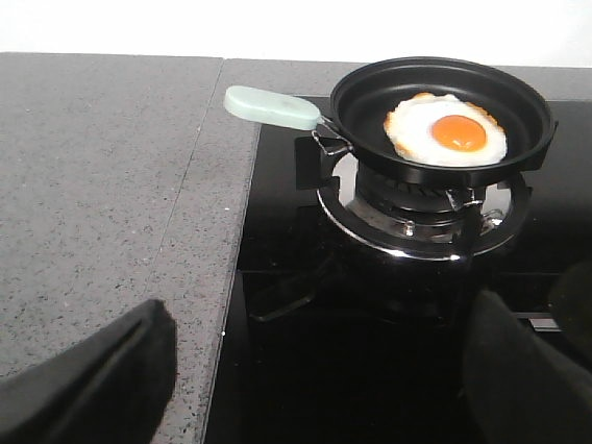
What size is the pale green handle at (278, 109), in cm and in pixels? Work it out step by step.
Real size ≈ 6.5 cm
Edge pixels: (224, 98), (321, 118)
Apparent size = √((321 − 224)² + (118 − 98)²) = 99 px
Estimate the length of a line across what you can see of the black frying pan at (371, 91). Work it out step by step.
Real size ≈ 22.5 cm
Edge pixels: (231, 112), (554, 127)
Apparent size = √((554 − 231)² + (127 − 112)²) = 323 px
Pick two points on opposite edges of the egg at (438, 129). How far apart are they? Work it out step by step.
Real size ≈ 9.1 cm
Edge pixels: (383, 127), (503, 132)
Apparent size = √((503 − 383)² + (132 − 127)²) = 120 px
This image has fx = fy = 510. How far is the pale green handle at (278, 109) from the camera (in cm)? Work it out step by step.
Distance = focal length × real size / apparent size = 510 × 6.5 / 99 = 33.5 cm
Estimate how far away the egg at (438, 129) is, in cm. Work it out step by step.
Distance = focal length × real size / apparent size = 510 × 9.1 / 120 = 38.7 cm
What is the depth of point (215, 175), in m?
0.46
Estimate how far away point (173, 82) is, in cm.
59.7
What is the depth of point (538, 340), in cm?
9.0
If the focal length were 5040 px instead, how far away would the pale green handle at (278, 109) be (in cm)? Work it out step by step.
Distance = focal length × real size / apparent size = 5040 × 6.5 / 99 = 330.9 cm
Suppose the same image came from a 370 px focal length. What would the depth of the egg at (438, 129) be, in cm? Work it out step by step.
Distance = focal length × real size / apparent size = 370 × 9.1 / 120 = 28.1 cm
